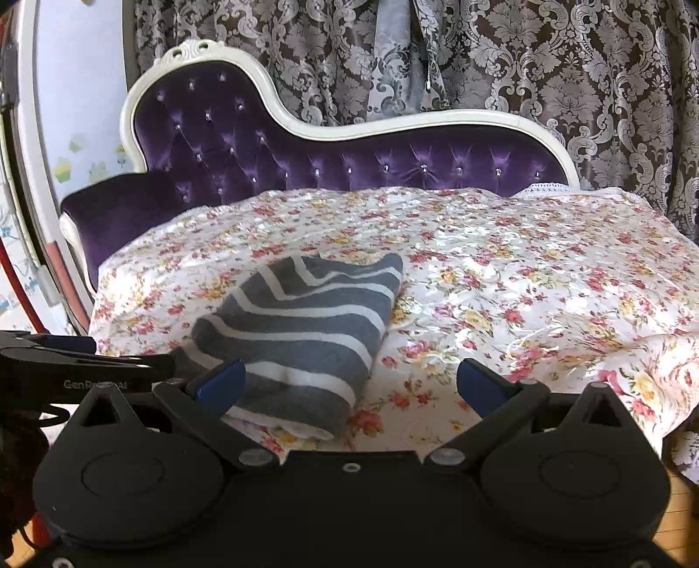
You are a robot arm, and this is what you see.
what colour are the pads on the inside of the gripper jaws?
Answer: dark blue
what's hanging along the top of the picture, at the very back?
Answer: patterned curtains
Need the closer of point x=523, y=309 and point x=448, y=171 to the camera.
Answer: point x=523, y=309
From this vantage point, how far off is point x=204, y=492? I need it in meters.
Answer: 0.043 m
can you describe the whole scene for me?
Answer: a gripper with two open jaws is facing a piece of furniture with a curvy, tufted back and a flower-print cover spread over it. a striped grey and white cloth lies in a heap on the cover, a bit left of centre. ornate curtains hang behind it all, and a bit of wooden-looking floor shows at the bottom right.
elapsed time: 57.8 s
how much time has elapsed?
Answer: 57.8 s
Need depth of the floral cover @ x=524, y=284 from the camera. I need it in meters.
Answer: 0.334 m
